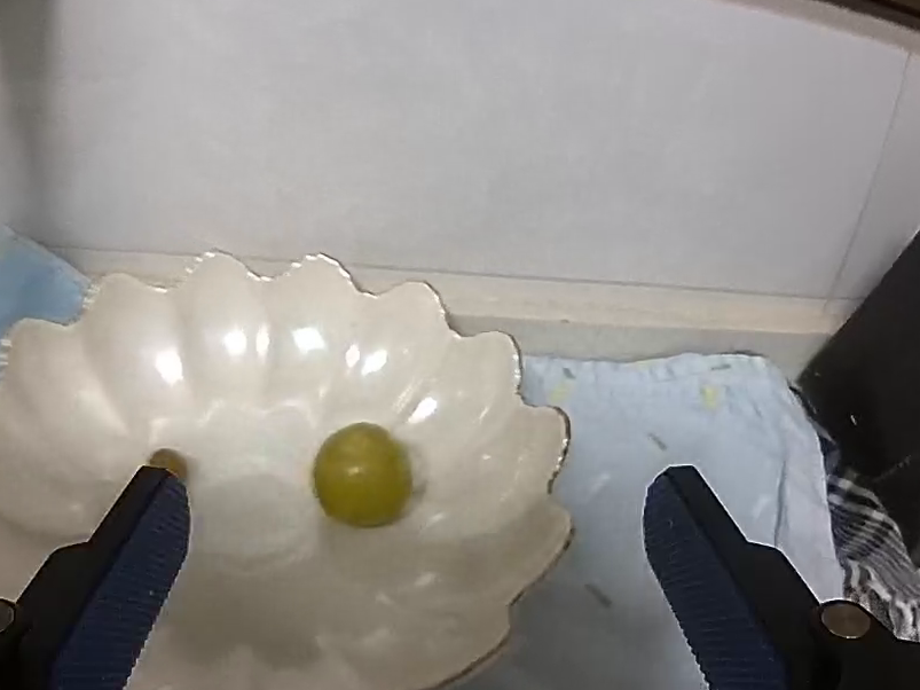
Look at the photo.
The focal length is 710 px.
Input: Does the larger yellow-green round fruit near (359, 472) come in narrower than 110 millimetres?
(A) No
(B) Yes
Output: (B) Yes
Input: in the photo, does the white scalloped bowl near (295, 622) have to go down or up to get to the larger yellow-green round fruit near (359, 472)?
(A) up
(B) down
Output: (A) up
